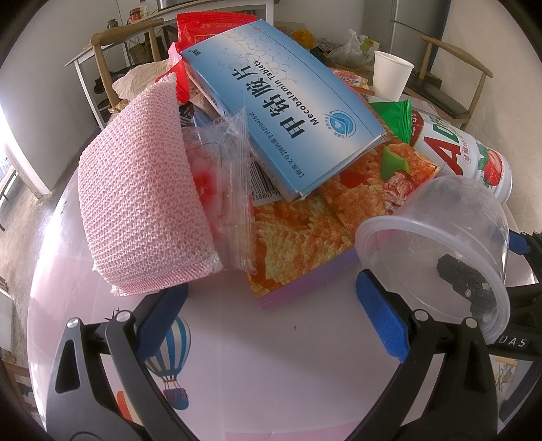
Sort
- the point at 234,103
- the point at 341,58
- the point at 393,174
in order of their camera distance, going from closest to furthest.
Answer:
1. the point at 234,103
2. the point at 393,174
3. the point at 341,58

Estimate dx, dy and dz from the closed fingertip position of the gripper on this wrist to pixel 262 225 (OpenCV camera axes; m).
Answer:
(-0.006, -0.031, -0.019)

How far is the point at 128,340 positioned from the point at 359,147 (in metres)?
0.138

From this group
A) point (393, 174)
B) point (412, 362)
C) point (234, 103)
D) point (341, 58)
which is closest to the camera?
point (412, 362)

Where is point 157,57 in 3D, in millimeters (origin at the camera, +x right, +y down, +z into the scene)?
(-495, -678, 584)

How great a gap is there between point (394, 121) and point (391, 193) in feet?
0.238

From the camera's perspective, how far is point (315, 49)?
1.341 metres

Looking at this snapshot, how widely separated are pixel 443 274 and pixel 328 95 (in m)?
0.149

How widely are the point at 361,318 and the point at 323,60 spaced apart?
179.5cm

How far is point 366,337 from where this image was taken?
0.099m

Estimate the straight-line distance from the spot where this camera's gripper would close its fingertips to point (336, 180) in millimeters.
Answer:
73

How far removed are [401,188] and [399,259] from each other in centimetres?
4.9

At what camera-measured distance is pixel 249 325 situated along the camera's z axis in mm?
106

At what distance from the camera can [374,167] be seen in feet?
0.433

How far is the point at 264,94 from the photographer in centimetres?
10.3

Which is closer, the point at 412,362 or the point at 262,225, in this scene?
the point at 412,362

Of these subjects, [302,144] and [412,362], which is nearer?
[412,362]

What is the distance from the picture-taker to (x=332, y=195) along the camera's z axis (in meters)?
0.127

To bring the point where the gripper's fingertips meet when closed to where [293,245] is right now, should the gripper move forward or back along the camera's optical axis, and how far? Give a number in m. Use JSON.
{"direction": "back", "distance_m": 0.022}

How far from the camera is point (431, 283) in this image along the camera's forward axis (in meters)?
0.113

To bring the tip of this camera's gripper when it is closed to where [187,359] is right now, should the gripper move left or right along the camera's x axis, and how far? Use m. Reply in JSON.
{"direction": "left", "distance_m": 0.049}

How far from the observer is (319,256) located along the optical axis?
107 mm

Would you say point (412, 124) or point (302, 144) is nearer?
point (302, 144)

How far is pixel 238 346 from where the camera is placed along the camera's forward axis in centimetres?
9.9

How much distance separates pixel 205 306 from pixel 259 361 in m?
0.045

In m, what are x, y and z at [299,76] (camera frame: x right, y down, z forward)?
(0.016, -0.086, 0.107)

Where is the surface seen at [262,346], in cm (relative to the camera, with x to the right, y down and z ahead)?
(-0.6, 7.1, 9.9)
